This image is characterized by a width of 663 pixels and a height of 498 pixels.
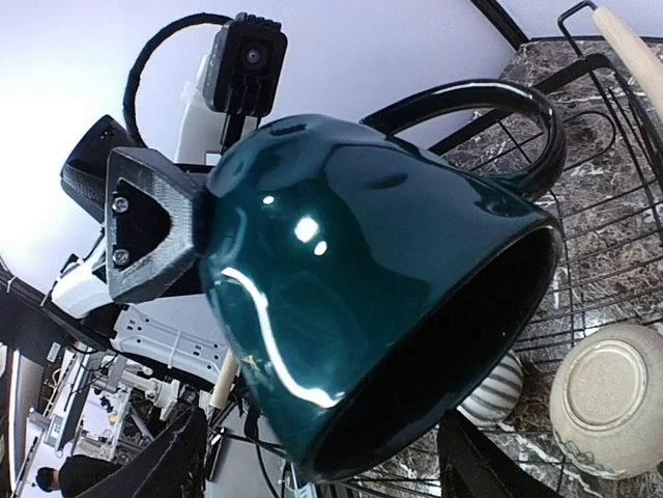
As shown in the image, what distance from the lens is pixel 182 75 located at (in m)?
0.510

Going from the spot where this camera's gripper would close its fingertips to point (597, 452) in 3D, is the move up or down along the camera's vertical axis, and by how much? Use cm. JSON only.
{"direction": "down", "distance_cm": 7.1}

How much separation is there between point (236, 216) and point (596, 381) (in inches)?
8.92

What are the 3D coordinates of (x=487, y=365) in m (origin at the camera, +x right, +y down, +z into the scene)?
(0.051, 0.035, 0.097)

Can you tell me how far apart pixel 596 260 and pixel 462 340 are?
0.284 m

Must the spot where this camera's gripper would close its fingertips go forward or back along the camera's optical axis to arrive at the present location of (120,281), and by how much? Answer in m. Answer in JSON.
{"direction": "forward", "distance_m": 0.038}

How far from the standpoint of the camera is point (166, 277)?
0.372 feet

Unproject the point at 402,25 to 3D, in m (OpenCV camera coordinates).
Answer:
(0.143, -0.396, 0.532)

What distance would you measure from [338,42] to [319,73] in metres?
0.065

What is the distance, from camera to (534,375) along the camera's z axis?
281mm

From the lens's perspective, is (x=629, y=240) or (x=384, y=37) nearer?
(x=629, y=240)

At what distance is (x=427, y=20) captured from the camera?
1.749 feet

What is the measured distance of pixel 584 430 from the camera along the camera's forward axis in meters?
0.155

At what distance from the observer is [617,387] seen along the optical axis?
0.491 feet

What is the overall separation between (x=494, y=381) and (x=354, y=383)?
0.231 metres

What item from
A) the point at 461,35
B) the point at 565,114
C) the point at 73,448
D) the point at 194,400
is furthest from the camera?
the point at 73,448

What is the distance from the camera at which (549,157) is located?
77mm

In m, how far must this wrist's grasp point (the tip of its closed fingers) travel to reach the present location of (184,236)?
0.068

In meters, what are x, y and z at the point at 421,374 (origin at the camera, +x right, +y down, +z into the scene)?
(0.031, 0.039, 0.104)

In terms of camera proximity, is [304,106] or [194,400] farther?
[194,400]

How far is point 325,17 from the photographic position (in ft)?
1.669

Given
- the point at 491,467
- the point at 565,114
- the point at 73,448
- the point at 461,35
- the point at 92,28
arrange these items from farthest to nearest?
the point at 73,448 → the point at 461,35 → the point at 92,28 → the point at 565,114 → the point at 491,467

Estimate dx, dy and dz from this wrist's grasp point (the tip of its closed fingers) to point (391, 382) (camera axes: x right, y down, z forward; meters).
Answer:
(0.021, -0.011, 0.011)

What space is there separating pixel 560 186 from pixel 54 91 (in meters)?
0.796

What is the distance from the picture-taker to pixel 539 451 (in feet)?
0.773

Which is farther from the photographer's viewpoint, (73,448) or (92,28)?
(73,448)

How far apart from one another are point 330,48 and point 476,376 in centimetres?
57.7
